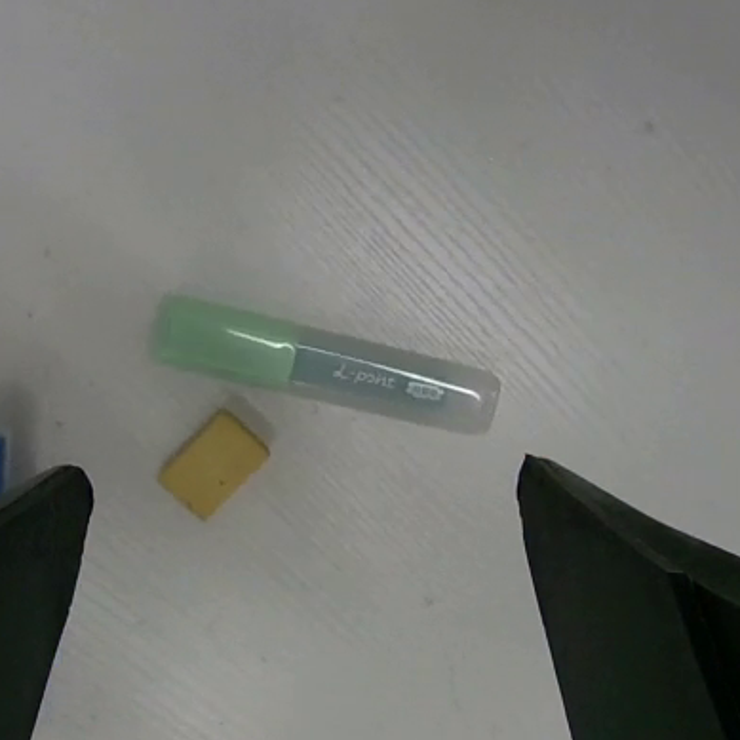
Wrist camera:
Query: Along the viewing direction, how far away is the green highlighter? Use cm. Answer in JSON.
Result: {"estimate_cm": 24.9}
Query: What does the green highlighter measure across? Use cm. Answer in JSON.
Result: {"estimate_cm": 2.2}
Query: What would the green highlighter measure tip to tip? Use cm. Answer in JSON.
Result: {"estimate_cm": 12.3}
